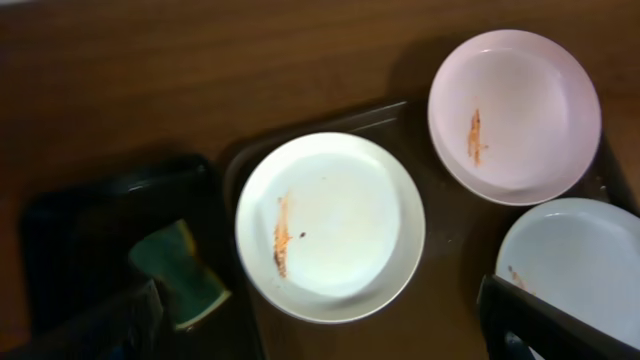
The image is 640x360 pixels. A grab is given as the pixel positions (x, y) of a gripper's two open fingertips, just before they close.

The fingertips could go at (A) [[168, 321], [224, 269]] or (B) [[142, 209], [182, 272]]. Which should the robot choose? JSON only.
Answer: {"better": "A", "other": "finger_hits_object"}

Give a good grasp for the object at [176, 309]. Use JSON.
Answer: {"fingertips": [[160, 291], [213, 252]]}

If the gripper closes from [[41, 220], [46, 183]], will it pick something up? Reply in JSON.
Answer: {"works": false, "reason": "finger_hits_object"}

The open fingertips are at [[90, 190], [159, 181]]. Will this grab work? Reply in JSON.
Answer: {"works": false, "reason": "too_narrow"}

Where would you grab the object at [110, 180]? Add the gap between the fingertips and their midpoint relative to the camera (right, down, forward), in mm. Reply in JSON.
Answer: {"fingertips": [[80, 175], [124, 209]], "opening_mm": 64, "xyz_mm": [-230, 12, 338]}

